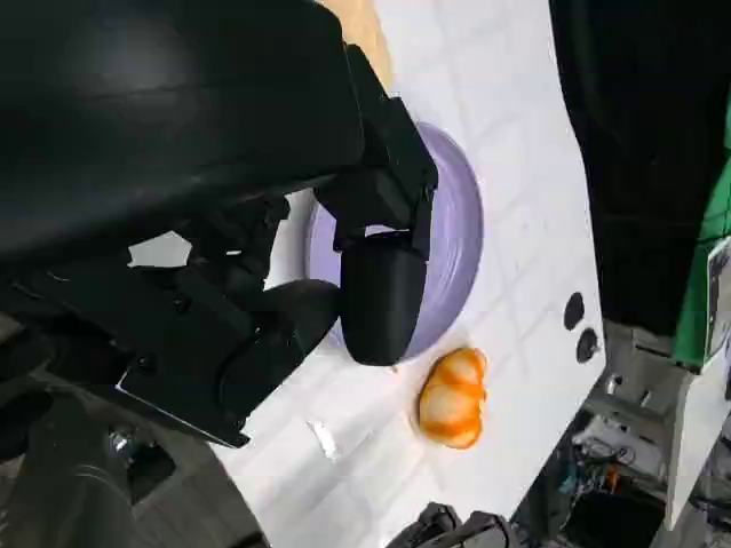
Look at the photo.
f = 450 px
Relative to the camera, is pixel (574,268) farther off than the plate at (457,228)?
Yes.
If I'm looking through this camera, how far away is pixel (390,471)?
Approx. 441 millimetres.
Between pixel (423,482) and pixel (605,37), which is nearer the lens?
Pixel (423,482).
How far is pixel (501,44) from where the picture was taken?
Approx. 450 millimetres.
Pixel (533,502) or pixel (457,184), farther from camera?
Pixel (533,502).
